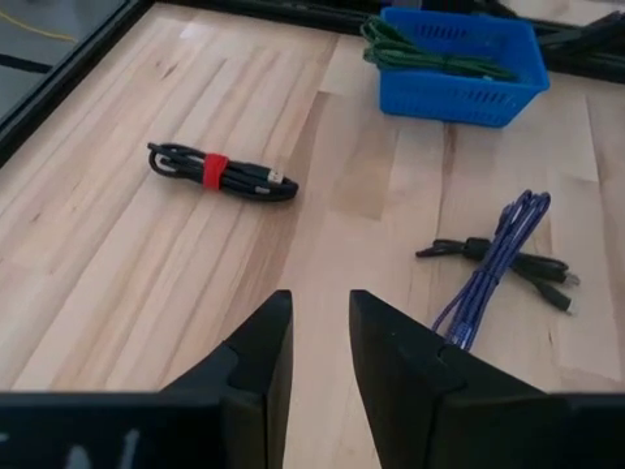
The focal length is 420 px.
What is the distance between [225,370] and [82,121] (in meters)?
0.416

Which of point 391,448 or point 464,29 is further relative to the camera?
point 464,29

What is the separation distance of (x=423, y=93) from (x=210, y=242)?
0.785 ft

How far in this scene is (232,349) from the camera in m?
0.071

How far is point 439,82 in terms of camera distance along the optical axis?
385mm

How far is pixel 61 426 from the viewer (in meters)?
0.034

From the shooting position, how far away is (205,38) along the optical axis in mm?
490

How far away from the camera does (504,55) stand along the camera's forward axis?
459 millimetres

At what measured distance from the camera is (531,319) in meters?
0.313

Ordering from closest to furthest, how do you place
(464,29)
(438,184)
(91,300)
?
1. (91,300)
2. (438,184)
3. (464,29)

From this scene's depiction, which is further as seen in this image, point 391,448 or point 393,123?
point 393,123

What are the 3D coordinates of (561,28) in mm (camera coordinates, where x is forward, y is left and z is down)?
(508, -289, -240)

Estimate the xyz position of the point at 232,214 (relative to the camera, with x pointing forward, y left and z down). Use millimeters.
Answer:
(347, 67, -17)

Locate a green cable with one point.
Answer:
(442, 63)

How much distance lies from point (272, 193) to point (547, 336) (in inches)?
9.00

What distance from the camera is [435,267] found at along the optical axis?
33.2cm

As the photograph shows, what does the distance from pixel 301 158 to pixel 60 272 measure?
8.72 inches

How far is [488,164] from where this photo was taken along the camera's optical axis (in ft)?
1.315
